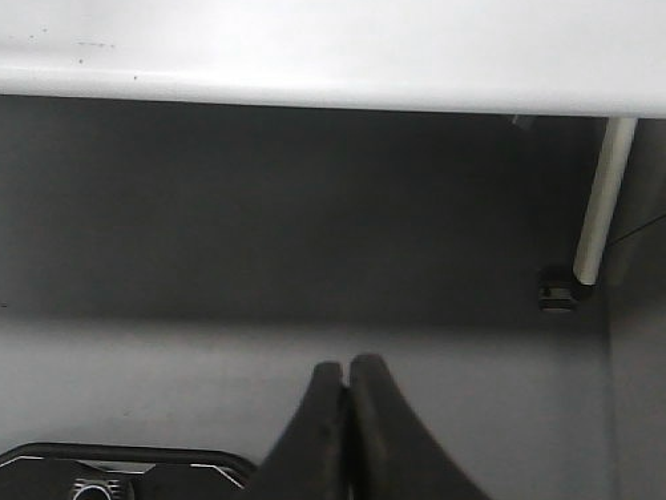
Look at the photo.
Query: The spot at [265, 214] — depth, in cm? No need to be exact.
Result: Close to 110 centimetres.
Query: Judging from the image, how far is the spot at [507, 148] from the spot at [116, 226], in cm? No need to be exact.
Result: Around 68 centimetres, point to point.
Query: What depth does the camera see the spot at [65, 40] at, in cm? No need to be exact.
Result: 38 centimetres.
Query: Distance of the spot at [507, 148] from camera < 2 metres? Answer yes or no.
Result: Yes.
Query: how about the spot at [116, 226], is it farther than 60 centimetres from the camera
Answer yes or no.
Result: Yes.
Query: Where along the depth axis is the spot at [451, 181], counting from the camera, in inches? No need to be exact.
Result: Close to 44 inches.
